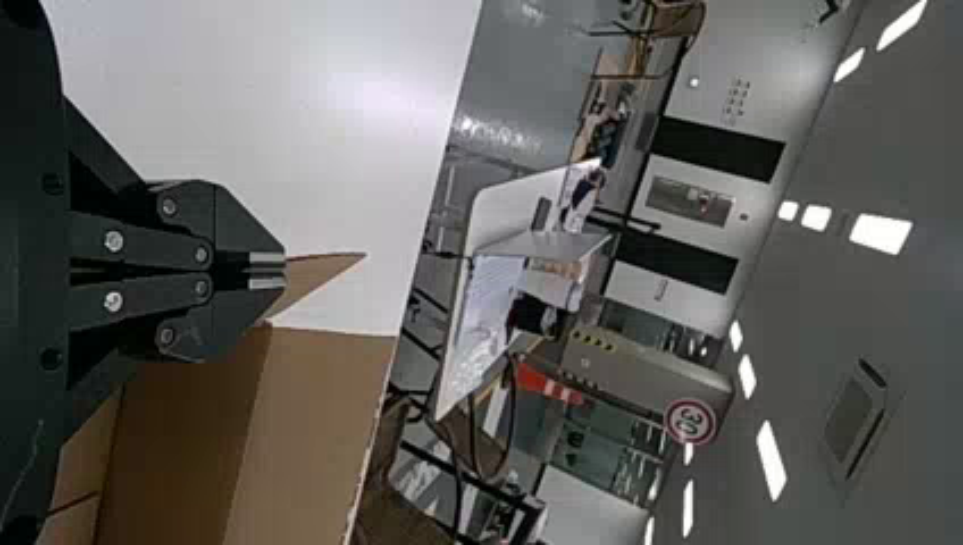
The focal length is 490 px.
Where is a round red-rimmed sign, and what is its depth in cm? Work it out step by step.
Position in the image: (691, 421)
Endpoints: (666, 422), (716, 422)
Size in pixels = 716 − 666 = 50 px
True size ≈ 44.0 cm
Depth = focal length × true size ÷ size in pixels = 490 × 44.0 ÷ 50 = 431.2 cm
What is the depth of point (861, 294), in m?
4.238
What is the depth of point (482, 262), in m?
1.130
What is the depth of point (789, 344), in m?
5.680
